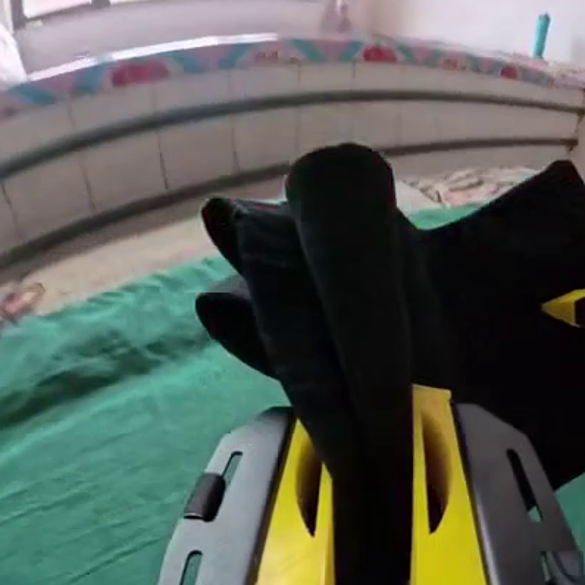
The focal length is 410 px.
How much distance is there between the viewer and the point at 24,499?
15.66 inches

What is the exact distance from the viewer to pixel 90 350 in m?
0.58

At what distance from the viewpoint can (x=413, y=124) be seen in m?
1.73

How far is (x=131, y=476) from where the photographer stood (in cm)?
41.2

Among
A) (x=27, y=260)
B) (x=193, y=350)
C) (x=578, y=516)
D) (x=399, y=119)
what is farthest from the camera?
(x=399, y=119)

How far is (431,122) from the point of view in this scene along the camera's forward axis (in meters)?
1.76

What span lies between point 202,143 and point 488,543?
146.1 cm

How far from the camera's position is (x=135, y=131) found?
125.1cm

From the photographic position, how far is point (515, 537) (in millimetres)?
62

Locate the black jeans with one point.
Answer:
(488, 300)

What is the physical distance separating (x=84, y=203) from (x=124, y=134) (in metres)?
0.24

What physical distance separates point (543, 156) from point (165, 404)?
8.592 feet

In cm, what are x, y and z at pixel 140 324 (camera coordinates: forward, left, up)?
(62.2, 23.3, -4.0)

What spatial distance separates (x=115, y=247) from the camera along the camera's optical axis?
2.949 ft

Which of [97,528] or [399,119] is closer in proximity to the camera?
[97,528]

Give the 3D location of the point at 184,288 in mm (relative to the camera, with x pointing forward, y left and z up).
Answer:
(686, 178, 11)

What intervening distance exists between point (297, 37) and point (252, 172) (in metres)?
0.50

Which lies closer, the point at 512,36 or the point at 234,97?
the point at 234,97
